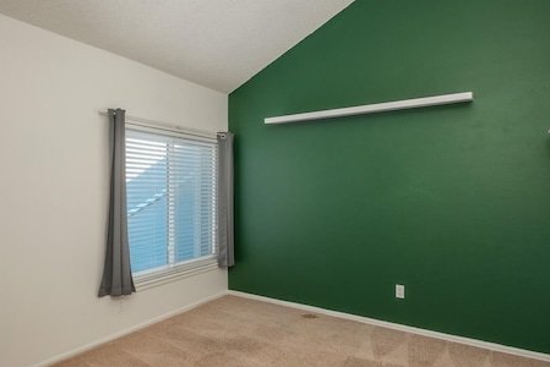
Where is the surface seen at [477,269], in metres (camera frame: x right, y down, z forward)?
(1.65, 0.72, 3.14)

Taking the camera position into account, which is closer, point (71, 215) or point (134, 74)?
point (71, 215)

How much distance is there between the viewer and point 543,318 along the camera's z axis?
2.92 meters

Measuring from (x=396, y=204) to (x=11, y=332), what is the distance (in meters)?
3.22

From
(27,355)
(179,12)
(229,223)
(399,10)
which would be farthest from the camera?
(229,223)

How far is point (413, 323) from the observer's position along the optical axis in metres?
3.37

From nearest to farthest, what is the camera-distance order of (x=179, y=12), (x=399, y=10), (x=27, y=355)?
(x=27, y=355), (x=179, y=12), (x=399, y=10)

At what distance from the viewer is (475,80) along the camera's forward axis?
3.16 meters

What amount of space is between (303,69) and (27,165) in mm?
2760

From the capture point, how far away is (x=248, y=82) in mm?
4312

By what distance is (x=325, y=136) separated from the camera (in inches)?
150

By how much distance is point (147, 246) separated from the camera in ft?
11.1

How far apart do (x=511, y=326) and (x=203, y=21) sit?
353cm

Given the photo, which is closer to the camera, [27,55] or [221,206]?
[27,55]

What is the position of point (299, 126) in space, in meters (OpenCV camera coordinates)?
(0.25, -0.61, 3.97)

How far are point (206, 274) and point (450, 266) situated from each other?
2.47 m

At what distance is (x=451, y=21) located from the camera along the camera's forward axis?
10.7ft

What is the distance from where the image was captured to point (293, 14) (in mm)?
3499

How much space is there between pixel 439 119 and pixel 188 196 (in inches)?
99.5

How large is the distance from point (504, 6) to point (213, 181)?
310cm

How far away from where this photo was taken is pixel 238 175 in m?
4.38

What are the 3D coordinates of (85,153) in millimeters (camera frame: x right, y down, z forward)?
(-1532, -240, 2829)

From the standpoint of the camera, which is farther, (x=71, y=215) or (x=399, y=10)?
(x=399, y=10)
